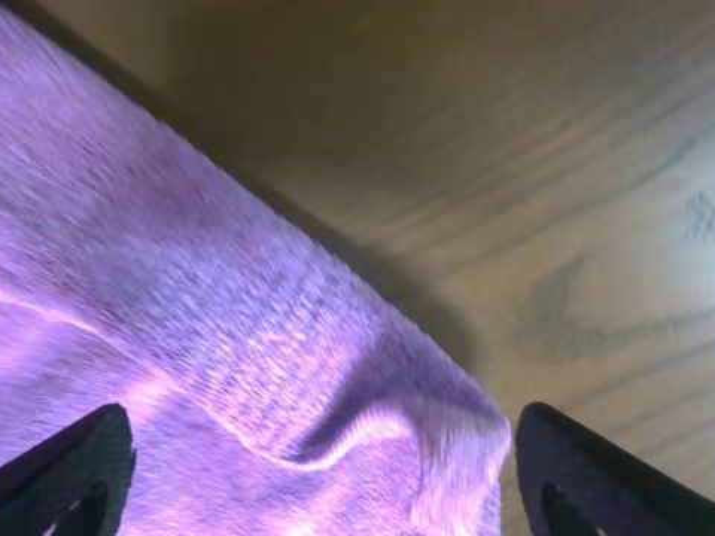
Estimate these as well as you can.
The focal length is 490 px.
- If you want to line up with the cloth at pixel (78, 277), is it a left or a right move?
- Left.
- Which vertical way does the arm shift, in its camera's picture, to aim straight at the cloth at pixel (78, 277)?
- Up.
